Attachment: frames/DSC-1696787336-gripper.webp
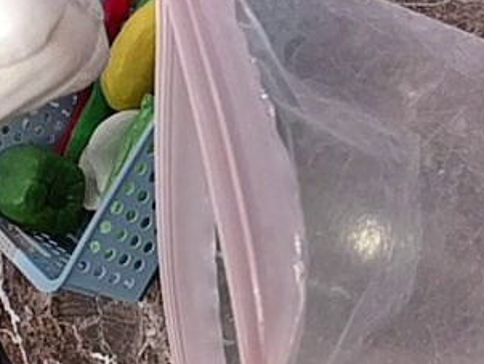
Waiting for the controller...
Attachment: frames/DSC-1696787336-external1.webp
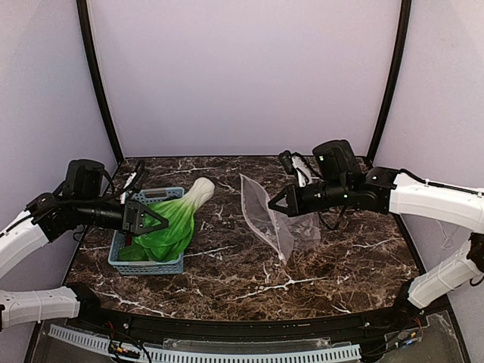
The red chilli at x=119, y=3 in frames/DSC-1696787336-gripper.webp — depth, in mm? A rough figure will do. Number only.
489
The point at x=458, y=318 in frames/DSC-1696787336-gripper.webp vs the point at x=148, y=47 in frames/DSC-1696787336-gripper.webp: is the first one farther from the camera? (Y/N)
N.
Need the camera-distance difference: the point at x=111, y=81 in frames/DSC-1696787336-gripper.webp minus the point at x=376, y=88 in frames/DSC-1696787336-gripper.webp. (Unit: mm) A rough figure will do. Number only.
82
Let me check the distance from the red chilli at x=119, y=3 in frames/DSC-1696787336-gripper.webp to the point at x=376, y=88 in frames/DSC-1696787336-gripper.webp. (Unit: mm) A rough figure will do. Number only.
263
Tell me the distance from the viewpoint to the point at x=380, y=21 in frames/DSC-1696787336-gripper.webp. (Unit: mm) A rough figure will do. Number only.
377
